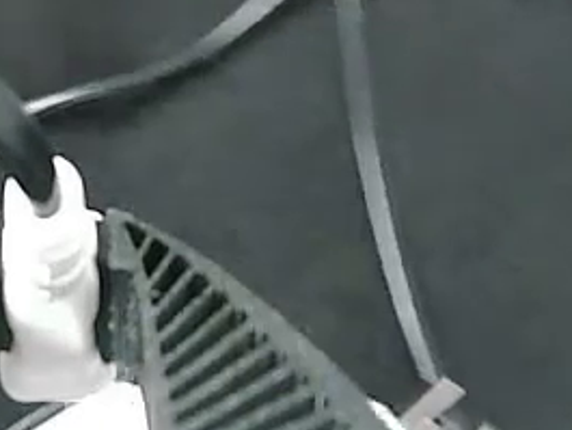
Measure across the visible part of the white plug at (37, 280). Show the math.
Physical span ~ 1.3 cm
Edge pixels: (3, 280), (100, 280)
Span in pixels = 100 - 3 = 97 px
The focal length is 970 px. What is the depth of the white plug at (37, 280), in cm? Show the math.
Distance from the camera = focal length * physical span / span in pixels = 970 * 1.3 / 97 = 13.0 cm
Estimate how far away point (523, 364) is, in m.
0.217
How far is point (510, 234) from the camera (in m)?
0.229
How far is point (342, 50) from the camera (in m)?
0.249
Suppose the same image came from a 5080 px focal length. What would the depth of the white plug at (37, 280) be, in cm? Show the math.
Distance from the camera = focal length * physical span / span in pixels = 5080 * 1.3 / 97 = 68.1 cm
